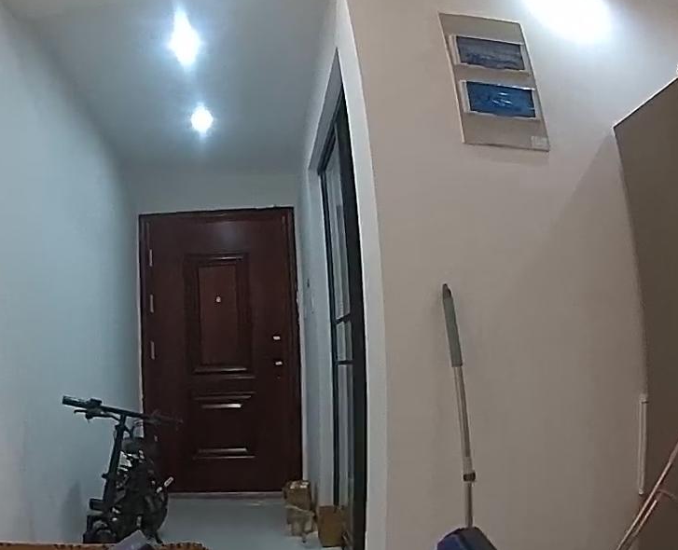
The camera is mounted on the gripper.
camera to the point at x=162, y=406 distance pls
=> 411 cm.
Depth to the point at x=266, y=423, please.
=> Around 421 cm.
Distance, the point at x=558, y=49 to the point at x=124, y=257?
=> About 317 cm.
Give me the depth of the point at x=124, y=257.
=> 392 cm from the camera.
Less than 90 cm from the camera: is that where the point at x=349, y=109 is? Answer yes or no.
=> No
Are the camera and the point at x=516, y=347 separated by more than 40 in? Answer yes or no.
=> Yes
